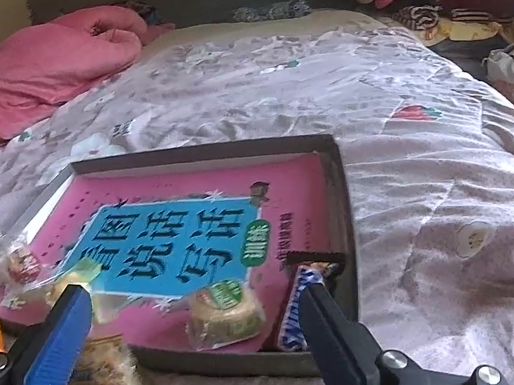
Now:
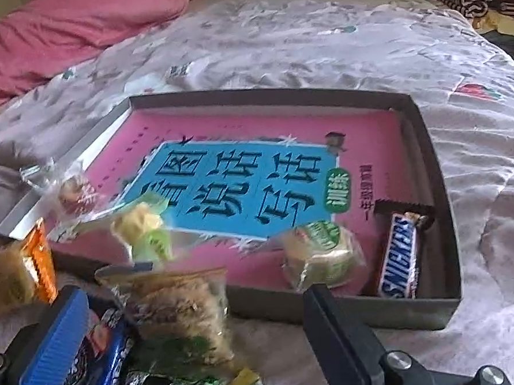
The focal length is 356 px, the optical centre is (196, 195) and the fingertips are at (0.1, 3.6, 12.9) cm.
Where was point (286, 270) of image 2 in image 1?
[189, 330]
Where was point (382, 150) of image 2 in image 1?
[305, 196]
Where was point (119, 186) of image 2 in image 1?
[61, 253]
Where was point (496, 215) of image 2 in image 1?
[420, 249]
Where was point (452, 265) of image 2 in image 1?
[355, 311]
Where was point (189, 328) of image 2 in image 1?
[103, 384]
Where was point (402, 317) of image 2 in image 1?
[298, 368]
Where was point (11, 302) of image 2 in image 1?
out of view
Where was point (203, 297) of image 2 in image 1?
[111, 359]
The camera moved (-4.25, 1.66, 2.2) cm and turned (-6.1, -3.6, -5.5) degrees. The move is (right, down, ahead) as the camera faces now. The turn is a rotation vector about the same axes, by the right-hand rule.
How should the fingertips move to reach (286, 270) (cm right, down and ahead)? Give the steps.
In image 1: (189, 330)
Lens distortion: small
Without the rotation = (189, 330) rotated by (6.1, 3.6, 5.5) degrees = (201, 288)
Parallax in x = 201 - 286 = -85 px
Pixels from centre = 201 - 196 = 5 px
Depth = (focal length * move right - pixels from centre * move ahead) / parallax = (356 * (-4.25) - 5 * 2.2) / (-85) = (-1513 - 11) / (-85) = -1524 / (-85) = 17.9 cm
Right of the camera ≈ 4.7 cm
Down from the camera ≈ 3.9 cm
From the fingertips = (right, down, depth) - fingertips = (4.7, 3.9, 17.9) - (0.1, 3.6, 12.9) = (4.6, 0.3, 5.0) cm
Between the fingers? no
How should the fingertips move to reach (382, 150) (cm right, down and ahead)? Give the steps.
In image 1: (305, 196)
Lens distortion: too large to triangulate
Depth by eye ≈ 26.3 cm
Right of the camera ≈ 15.4 cm
Down from the camera ≈ -3.7 cm
From the fingertips = (right, down, depth) - fingertips = (15.4, -3.7, 26.3) - (0.1, 3.6, 12.9) = (15.3, -7.3, 13.4) cm
Between the fingers? no
